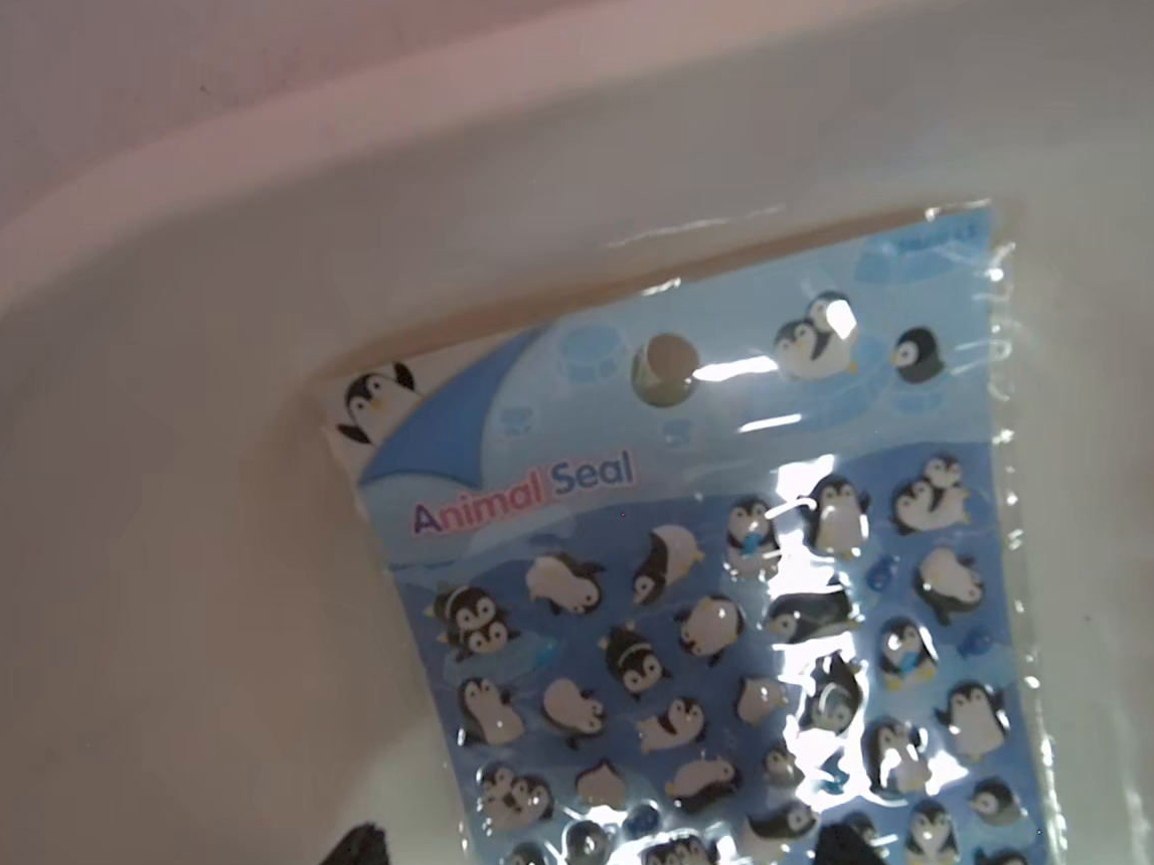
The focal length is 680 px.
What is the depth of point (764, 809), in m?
0.123
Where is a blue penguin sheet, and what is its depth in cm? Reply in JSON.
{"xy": [804, 604], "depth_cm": 11.8}
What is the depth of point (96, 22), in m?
0.111
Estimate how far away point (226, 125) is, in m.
0.112
